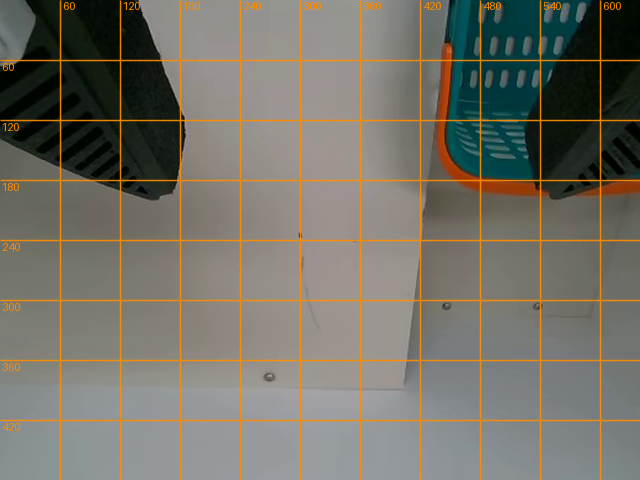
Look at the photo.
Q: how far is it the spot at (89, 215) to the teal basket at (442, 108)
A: About 36.7 cm
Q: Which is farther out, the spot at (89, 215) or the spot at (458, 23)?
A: The spot at (89, 215)
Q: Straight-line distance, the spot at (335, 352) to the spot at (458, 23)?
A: About 39.4 cm
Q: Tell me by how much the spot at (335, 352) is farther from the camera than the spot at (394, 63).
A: About 17.3 cm
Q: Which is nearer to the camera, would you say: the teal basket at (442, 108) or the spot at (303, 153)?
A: The teal basket at (442, 108)
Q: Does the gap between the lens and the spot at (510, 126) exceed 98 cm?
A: No
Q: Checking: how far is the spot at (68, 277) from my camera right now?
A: About 53.7 cm
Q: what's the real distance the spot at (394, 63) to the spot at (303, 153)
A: About 11.7 cm
